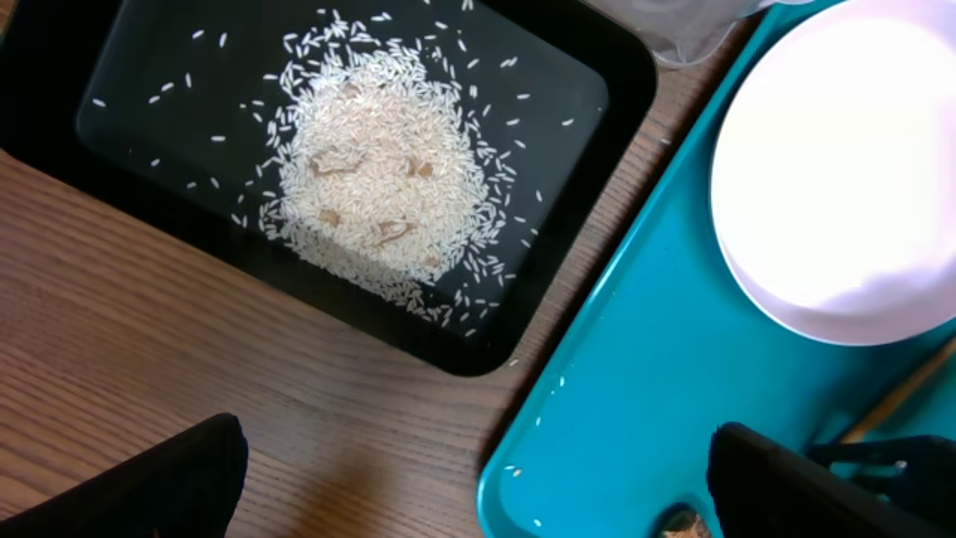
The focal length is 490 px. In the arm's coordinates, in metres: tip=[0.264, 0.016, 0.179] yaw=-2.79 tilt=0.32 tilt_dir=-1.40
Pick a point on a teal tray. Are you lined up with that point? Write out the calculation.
Teal tray: at (675, 363)
Where the gripper would land: (458, 283)
Gap right in the image ~ 0.131 m
Gap up in the image ~ -0.048 m
Image right, in the arm's axes = (cos(yaw), sin(yaw)) = (cos(-2.79), sin(-2.79)) = (-0.939, -0.344)
Image up, in the arm's axes = (-sin(yaw), cos(yaw)) = (0.344, -0.939)
Move = gap right * image right + gap up * image up = 0.131 * (-0.939, -0.344) + (-0.048) * (0.344, -0.939) = (-0.140, 0.000) m
Goal = tip + move = (0.264, 0.016) + (-0.140, 0.000) = (0.124, 0.016) m
Length of the move = sqrt((-0.140)**2 + 0.000**2) = 0.140 m
Lined up (within 0.02 m)? 0.140 >= 0.02, so no
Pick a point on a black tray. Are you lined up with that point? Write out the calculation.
Black tray: at (61, 30)
Where the gripper would land: (458, 283)
Gap right in the image ~ -0.189 m
Gap up in the image ~ 0.125 m
Image right, in the arm's axes = (cos(yaw), sin(yaw)) = (cos(-2.79), sin(-2.79)) = (-0.939, -0.344)
Image up, in the arm's axes = (-sin(yaw), cos(yaw)) = (0.344, -0.939)
Move = gap right * image right + gap up * image up = -0.189 * (-0.939, -0.344) + 0.125 * (0.344, -0.939) = (0.220, -0.052) m
Goal = tip + move = (0.264, 0.016) + (0.220, -0.052) = (0.484, -0.036) m
Length of the move = sqrt(0.220**2 + (-0.052)**2) = 0.226 m
Lined up (within 0.02 m)? 0.226 >= 0.02, so no
